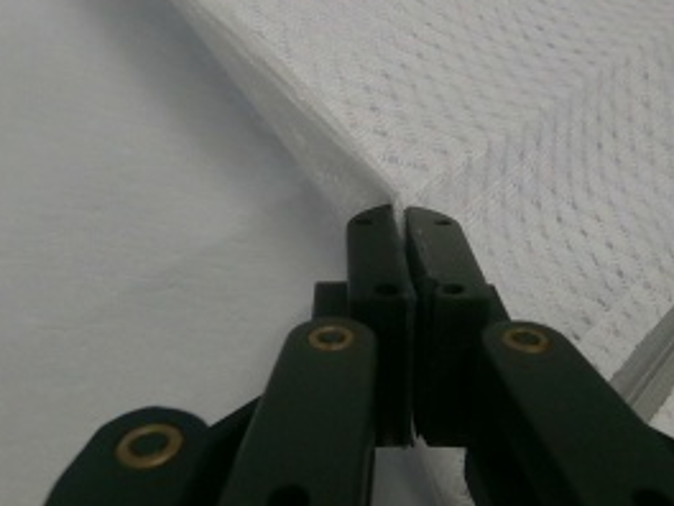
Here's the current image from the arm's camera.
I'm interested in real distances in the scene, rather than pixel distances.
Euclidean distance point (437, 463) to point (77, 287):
7.3 cm
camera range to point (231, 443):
6.7 cm
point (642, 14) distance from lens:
18.4 cm
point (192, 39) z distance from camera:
13.1 cm
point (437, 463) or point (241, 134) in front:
point (437, 463)
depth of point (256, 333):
11.1 cm
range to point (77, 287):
10.5 cm
